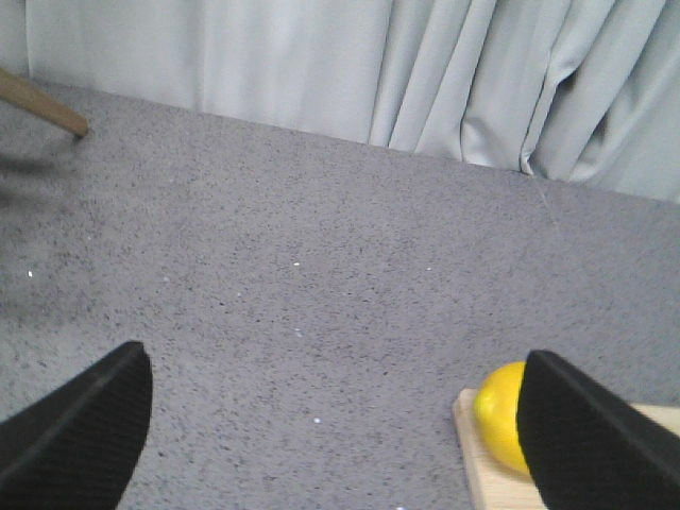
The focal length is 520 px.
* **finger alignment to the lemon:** Right by 9.4 centimetres; down by 12.6 centimetres.
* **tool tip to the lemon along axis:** 15.6 centimetres.
